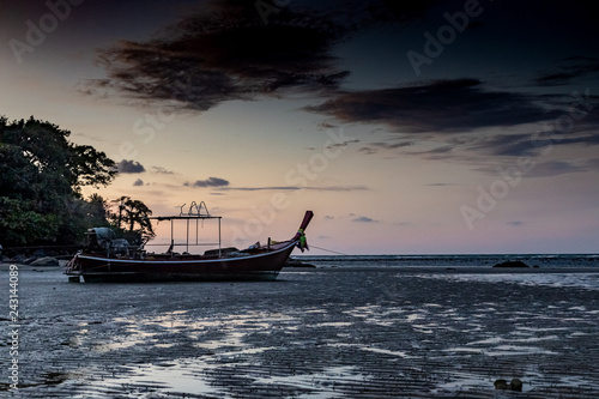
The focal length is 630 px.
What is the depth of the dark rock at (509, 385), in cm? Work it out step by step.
Edge pixels: (493, 382), (522, 385)
Real span ~ 35.5 cm
Span in pixels = sqrt((522 - 493)**2 + (385 - 382)**2) = 29 px
Depth = focal length * real span / span in pixels = 630 * 35.5 / 29 = 771.2 cm
